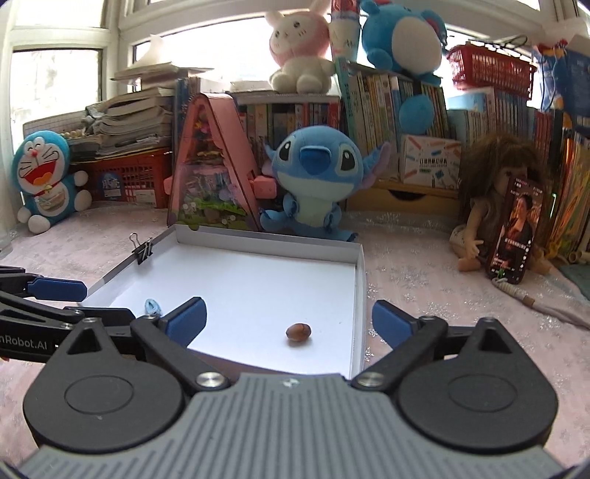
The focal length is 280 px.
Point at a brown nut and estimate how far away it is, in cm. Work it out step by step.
Pixel: (298, 331)
Edges: (285, 332), (311, 332)
Span in the image = 311 − 285 = 26 px
Physical span ≈ 2.4 cm
Distance = focal length × physical span / span in the image = 280 × 2.4 / 26 = 25.8 cm
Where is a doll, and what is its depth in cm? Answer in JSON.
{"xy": [498, 157], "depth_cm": 33.7}
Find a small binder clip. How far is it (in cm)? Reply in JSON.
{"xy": [142, 251], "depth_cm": 35.0}
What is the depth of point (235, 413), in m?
0.045
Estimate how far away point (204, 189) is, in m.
0.473
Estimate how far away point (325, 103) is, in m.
0.494
